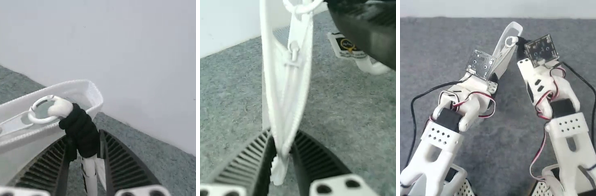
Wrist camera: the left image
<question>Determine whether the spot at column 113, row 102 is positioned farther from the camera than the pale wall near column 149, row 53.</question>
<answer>yes</answer>
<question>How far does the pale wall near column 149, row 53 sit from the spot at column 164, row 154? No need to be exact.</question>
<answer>Approximately 22 centimetres.</answer>
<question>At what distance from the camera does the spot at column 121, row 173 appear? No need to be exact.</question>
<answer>It's about 9 centimetres away.</answer>
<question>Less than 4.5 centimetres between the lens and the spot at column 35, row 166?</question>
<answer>no</answer>
